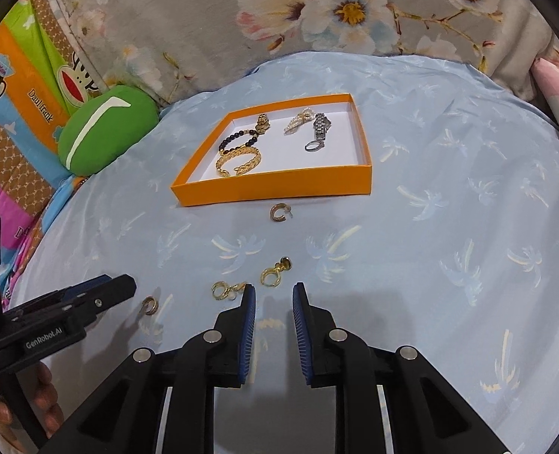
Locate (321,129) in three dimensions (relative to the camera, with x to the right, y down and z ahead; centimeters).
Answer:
(5.5, -12.6, 27.9)

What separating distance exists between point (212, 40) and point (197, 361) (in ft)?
2.115

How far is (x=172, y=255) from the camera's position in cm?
20.9

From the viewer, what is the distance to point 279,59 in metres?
0.462

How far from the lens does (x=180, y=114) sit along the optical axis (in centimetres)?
48.4

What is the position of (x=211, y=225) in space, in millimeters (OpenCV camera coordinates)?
(-68, -2, 223)

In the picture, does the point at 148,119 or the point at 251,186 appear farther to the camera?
the point at 148,119

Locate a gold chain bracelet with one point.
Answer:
[239,161]

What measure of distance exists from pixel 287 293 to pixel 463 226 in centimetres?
15.6

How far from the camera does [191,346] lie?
0.223 ft

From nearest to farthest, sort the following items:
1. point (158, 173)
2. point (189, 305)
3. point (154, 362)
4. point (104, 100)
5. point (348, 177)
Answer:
point (154, 362) < point (189, 305) < point (348, 177) < point (158, 173) < point (104, 100)

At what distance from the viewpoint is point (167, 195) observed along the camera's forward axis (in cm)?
28.9

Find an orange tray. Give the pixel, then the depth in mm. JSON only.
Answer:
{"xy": [272, 193], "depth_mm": 218}

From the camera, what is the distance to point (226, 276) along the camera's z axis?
179 millimetres

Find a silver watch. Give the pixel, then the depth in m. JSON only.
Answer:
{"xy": [319, 133], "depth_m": 0.275}

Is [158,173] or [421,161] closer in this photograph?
[421,161]

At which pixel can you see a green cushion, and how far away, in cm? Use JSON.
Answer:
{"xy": [107, 129], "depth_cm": 48.9}

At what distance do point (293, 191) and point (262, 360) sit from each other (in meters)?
0.145

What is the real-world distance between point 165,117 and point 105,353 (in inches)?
24.50

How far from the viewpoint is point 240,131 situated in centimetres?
34.7

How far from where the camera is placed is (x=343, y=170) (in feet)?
0.605
